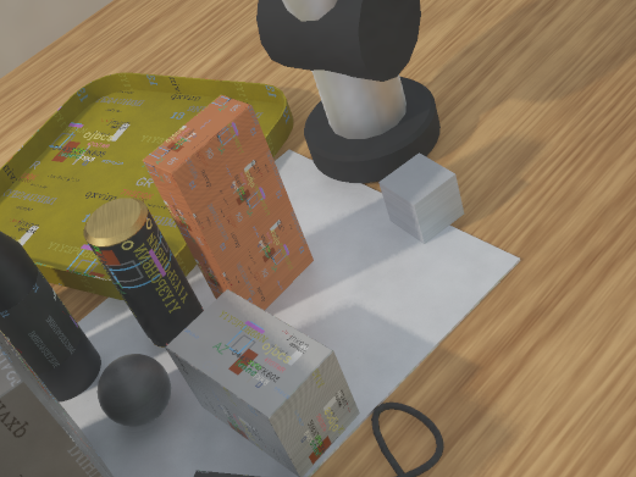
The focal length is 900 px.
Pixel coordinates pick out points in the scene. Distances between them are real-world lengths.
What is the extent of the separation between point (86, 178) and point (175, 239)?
175 mm

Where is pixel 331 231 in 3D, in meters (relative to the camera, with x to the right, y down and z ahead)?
(0.012, -0.007, 0.822)

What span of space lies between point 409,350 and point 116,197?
396 millimetres

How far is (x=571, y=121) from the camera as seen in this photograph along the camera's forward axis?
0.843 m

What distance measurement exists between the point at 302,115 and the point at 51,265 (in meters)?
0.302

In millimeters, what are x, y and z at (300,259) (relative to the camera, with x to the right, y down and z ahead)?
(-15, 18, 785)

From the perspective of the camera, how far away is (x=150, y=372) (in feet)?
2.276

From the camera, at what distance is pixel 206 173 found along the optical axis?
26.46 inches

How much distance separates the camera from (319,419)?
0.635 m

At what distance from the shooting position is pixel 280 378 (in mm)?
613

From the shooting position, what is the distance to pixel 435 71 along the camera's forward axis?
95.9 cm

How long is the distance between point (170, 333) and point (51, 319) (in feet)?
0.317

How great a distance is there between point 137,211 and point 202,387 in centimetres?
14.4

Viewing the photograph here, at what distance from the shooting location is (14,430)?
50.0 cm

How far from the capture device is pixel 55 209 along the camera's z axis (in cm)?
95.8

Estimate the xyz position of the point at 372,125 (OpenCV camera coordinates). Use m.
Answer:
(0.051, -0.106, 0.837)

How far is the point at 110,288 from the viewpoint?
0.825 m
